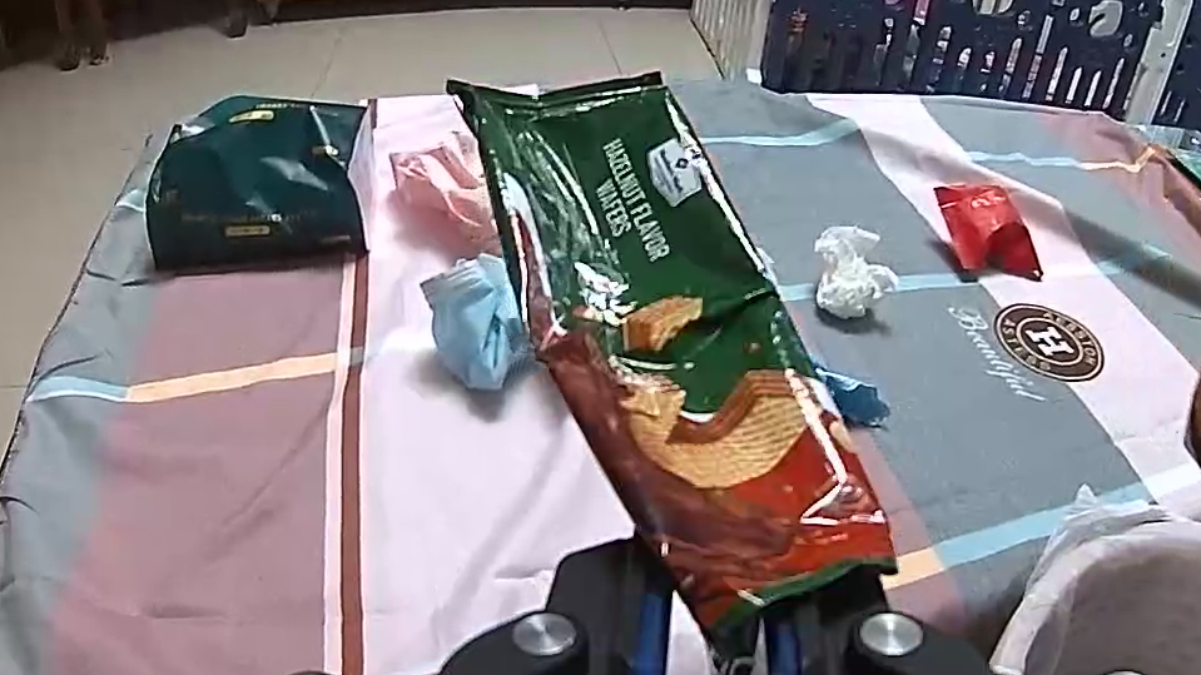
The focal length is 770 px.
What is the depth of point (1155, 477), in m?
0.396
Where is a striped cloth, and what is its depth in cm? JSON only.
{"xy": [252, 484], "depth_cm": 31.5}
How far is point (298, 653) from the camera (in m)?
0.256
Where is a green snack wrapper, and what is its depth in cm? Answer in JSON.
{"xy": [663, 331], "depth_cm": 10.4}
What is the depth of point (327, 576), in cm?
28.8
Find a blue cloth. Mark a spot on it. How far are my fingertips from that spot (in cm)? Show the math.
Where the fingertips would meet: pixel (709, 497), depth ~ 13.1 cm
Blue cloth: pixel (475, 313), depth ~ 37.3 cm
Forward = object depth - fingertip depth = 37.3 - 13.1 = 24.2 cm
Right of the fingertips ~ -11.7 cm
Down from the fingertips ~ -2.6 cm
Straight-line distance = sqrt(forward**2 + right**2 + down**2) = sqrt(24.2**2 + (-11.7)**2 + (-2.6)**2) = 27.0 cm
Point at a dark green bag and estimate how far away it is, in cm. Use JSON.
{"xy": [252, 183], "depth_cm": 41.9}
